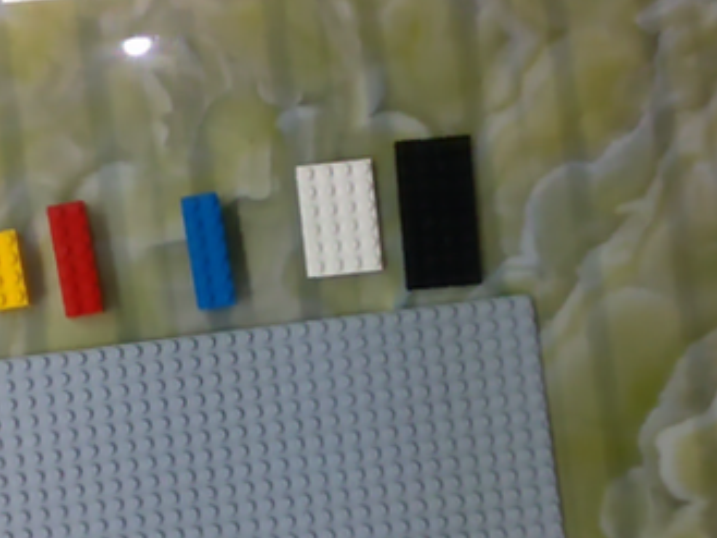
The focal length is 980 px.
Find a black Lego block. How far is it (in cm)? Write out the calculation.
Position in the image: (432, 162)
Endpoints: (433, 140), (445, 285)
Size in the image = √((445 - 433)² + (285 - 140)²) = 145 px
Real size ≈ 6.2 cm
Depth = focal length × real size / size in the image = 980 × 6.2 / 145 = 41.9 cm
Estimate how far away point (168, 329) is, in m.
0.421
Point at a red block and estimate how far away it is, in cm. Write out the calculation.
Position in the image: (68, 218)
Endpoints: (65, 203), (85, 314)
Size in the image = √((85 - 65)² + (314 - 203)²) = 113 px
Real size ≈ 4.7 cm
Depth = focal length × real size / size in the image = 980 × 4.7 / 113 = 40.8 cm
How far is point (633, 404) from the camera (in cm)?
42.2
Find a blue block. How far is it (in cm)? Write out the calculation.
Position in the image: (203, 225)
Endpoints: (198, 194), (217, 308)
Size in the image = √((217 - 198)² + (308 - 194)²) = 116 px
Real size ≈ 4.8 cm
Depth = focal length × real size / size in the image = 980 × 4.8 / 116 = 40.6 cm
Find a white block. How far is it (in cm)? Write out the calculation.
Position in the image: (338, 218)
Endpoints: (333, 165), (345, 273)
Size in the image = √((345 - 333)² + (273 - 165)²) = 109 px
Real size ≈ 4.6 cm
Depth = focal length × real size / size in the image = 980 × 4.6 / 109 = 41.4 cm
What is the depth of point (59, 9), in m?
0.422
